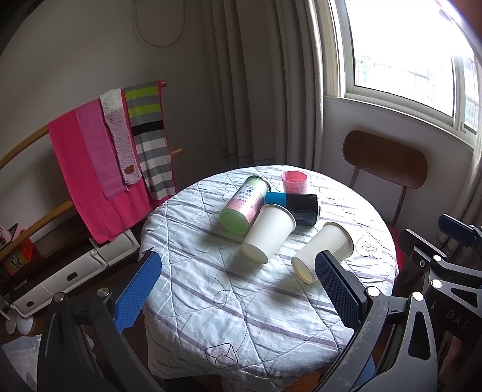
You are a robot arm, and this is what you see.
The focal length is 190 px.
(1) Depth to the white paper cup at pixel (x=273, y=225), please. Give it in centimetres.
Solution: The white paper cup at pixel (x=273, y=225) sits about 30.0 cm away.
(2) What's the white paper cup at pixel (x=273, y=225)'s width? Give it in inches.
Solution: Around 2.3 in across.
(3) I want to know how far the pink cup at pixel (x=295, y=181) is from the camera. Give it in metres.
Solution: 0.419 m, roughly.
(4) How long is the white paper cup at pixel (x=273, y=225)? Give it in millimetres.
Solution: Probably 103 mm.
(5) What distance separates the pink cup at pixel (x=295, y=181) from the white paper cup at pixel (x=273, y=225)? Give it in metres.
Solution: My estimate is 0.165 m.
